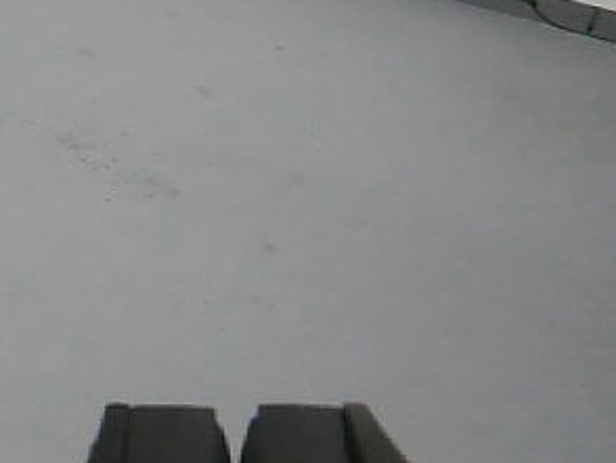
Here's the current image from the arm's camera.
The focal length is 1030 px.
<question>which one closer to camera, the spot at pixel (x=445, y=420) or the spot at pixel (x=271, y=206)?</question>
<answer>the spot at pixel (x=445, y=420)</answer>
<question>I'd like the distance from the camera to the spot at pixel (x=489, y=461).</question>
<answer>1.52 m</answer>
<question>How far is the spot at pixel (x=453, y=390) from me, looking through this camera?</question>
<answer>1.65 m</answer>
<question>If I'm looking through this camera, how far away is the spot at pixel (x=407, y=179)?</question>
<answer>2.31 m</answer>
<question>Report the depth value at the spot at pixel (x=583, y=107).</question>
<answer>2.91 m</answer>
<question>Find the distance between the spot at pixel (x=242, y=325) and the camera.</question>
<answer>1.69 m</answer>
